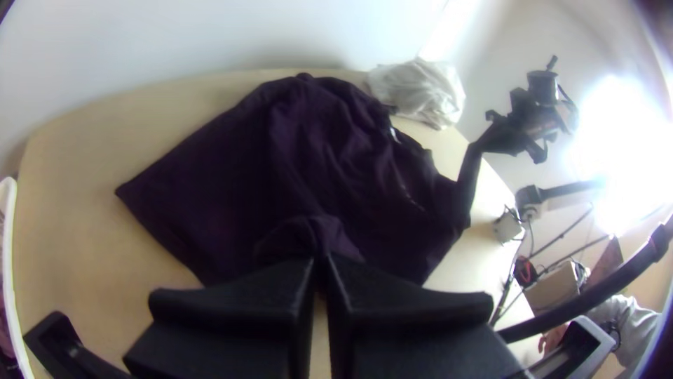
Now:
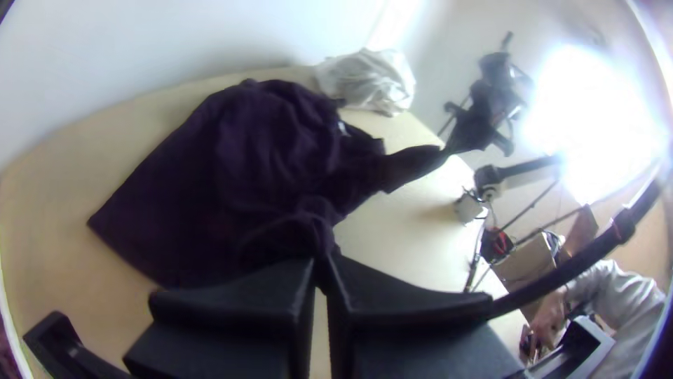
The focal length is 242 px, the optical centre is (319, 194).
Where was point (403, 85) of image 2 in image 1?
[454, 98]
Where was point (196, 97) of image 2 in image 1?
[248, 84]
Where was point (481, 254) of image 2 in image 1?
[514, 276]
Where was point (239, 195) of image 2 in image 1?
[287, 184]
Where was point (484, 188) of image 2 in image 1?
[526, 208]
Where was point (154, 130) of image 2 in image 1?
[202, 110]
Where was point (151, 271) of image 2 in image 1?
[182, 250]
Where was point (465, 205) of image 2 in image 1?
[505, 225]
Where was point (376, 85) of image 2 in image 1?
[429, 95]
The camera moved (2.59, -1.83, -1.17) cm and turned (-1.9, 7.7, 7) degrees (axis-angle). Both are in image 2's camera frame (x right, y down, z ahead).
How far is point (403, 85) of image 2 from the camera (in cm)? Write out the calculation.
Match in image 1: (454, 98)
Lens distortion: too large to triangulate
Estimated depth ≈ 60.3 cm
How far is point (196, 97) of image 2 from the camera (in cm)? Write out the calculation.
Match in image 1: (248, 84)
Lens distortion: too large to triangulate
Estimated depth ≈ 47.1 cm
